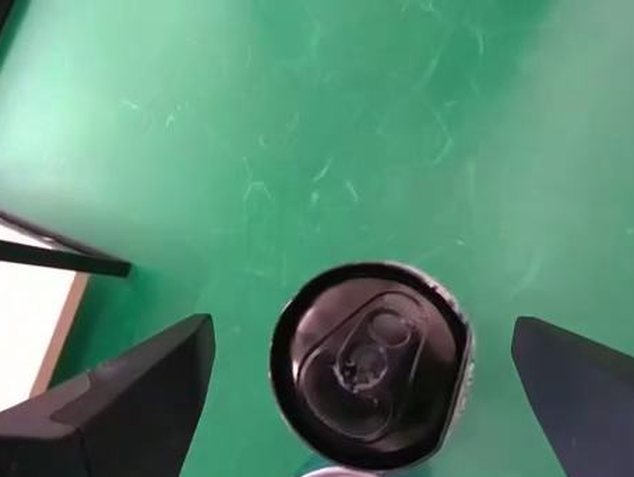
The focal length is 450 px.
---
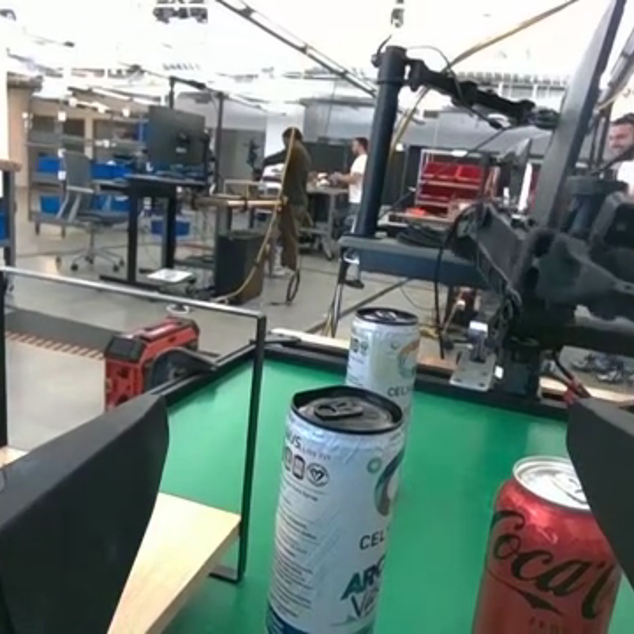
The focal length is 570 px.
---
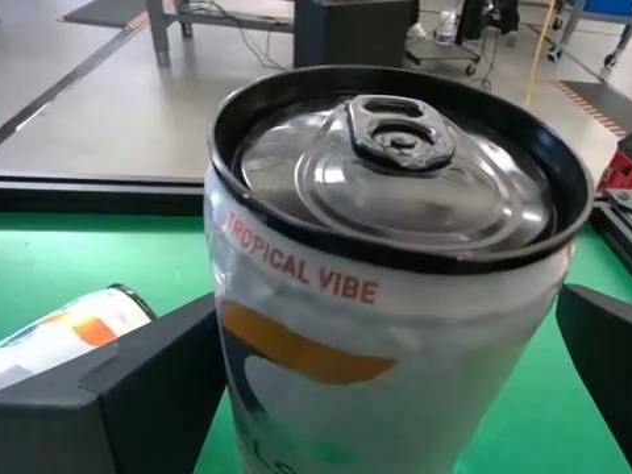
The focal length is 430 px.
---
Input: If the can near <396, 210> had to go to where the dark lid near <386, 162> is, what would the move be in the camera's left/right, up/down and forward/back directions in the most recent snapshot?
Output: 1 mm to the left, then 8 mm up, then 5 mm forward
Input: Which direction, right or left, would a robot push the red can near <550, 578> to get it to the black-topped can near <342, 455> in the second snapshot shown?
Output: Left
